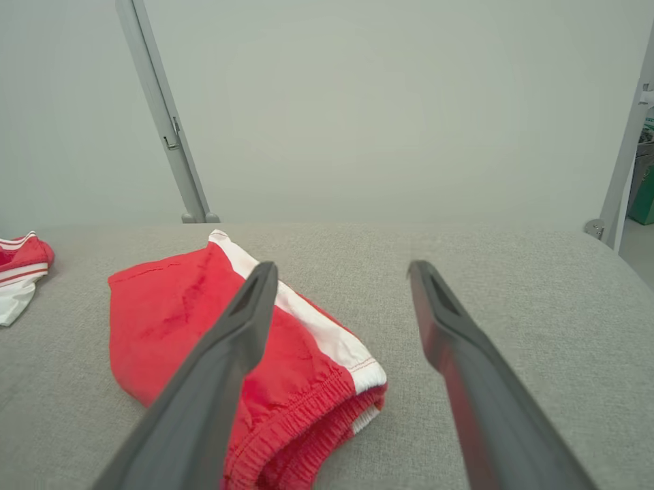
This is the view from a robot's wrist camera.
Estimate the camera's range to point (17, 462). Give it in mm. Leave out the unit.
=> 230
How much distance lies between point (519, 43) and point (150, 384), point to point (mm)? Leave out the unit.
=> 681
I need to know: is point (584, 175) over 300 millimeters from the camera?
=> yes
